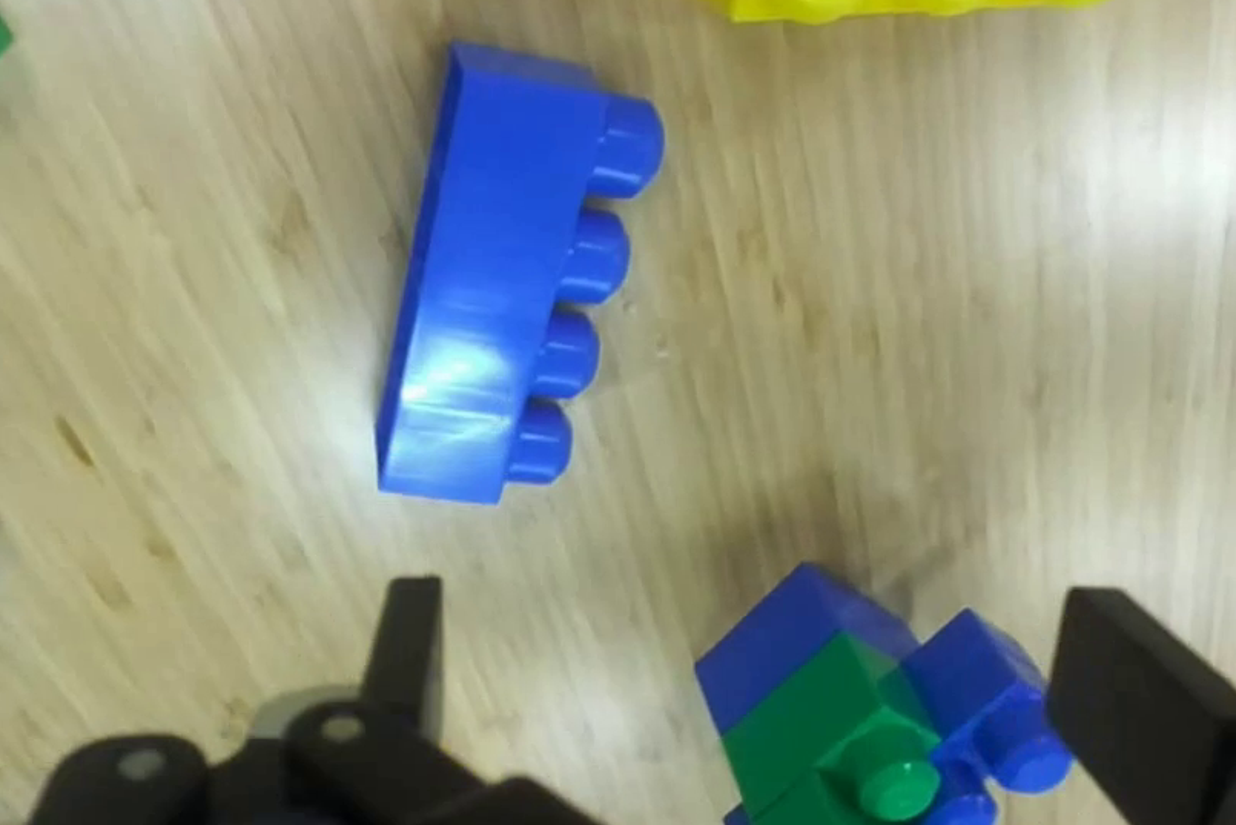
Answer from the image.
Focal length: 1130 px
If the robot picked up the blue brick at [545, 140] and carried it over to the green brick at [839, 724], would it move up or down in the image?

down

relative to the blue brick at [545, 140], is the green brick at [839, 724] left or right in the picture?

right

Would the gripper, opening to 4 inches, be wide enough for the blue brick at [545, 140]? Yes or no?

yes

